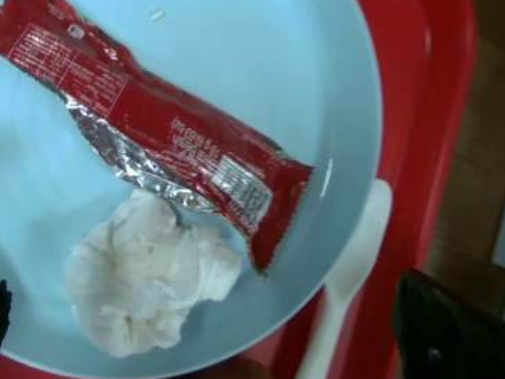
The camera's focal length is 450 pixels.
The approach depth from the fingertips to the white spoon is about 8.2 centimeters.
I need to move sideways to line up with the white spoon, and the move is 6.8 centimeters to the right.
